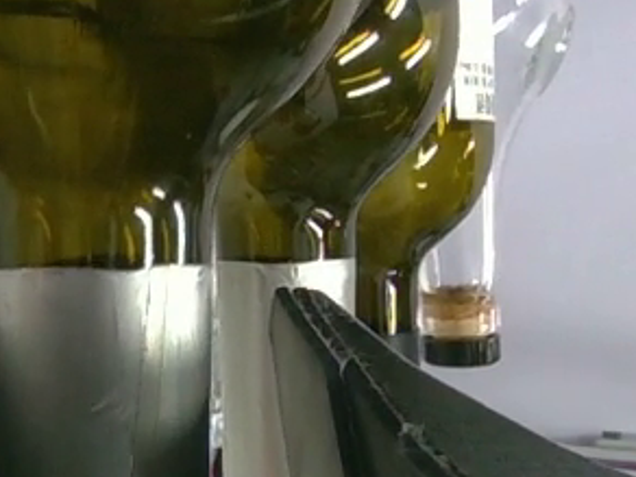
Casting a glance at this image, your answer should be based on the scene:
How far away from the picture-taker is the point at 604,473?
0.269 ft

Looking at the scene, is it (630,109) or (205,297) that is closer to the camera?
(205,297)

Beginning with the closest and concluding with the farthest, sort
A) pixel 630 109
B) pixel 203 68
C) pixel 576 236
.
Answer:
pixel 203 68 → pixel 630 109 → pixel 576 236

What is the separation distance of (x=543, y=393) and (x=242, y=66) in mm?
772

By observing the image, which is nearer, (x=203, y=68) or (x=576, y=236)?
(x=203, y=68)

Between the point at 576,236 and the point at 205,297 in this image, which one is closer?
the point at 205,297

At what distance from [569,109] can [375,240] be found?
41.0 centimetres

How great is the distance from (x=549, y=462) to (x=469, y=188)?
203 mm

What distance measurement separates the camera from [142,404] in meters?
0.10

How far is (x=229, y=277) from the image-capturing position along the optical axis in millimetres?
191

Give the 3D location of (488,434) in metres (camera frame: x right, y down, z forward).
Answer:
(0.015, 0.018, 0.091)

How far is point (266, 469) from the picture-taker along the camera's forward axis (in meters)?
0.19

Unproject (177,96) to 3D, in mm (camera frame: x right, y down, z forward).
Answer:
(-15, -15, 99)

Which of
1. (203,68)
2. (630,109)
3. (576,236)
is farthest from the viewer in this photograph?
(576,236)

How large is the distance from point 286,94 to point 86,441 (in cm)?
4.7

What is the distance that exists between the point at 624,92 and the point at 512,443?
57.8 centimetres

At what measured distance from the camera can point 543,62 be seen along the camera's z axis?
358 mm

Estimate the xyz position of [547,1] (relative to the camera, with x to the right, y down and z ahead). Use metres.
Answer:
(0.080, -0.084, 0.348)

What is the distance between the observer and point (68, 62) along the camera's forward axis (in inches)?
3.62

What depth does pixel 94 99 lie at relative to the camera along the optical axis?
9.4cm

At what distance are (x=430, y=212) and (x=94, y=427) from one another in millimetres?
186

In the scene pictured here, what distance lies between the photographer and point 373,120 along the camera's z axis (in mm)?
187

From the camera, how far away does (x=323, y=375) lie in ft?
0.37
